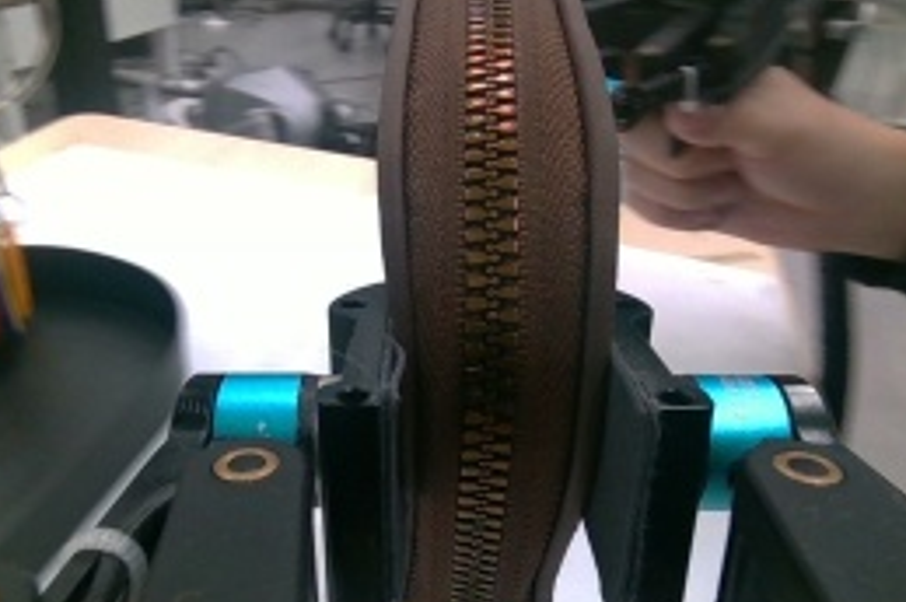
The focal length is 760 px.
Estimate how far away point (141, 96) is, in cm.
232.7
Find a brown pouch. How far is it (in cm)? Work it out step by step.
Pixel: (494, 110)
Opposite edges: (390, 306), (610, 306)
Span in the image = 610 - 390 = 220 px
Actual span ~ 2.5 cm
Depth = focal length * actual span / span in the image = 760 * 2.5 / 220 = 8.6 cm
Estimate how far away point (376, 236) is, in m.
0.476
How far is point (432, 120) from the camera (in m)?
0.087
